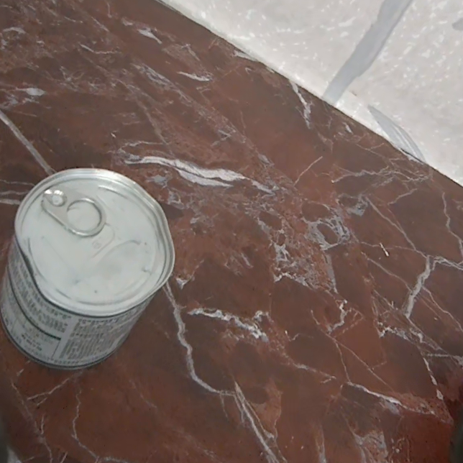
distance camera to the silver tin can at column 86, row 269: 8.7in
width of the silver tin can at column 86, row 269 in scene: 2.7in
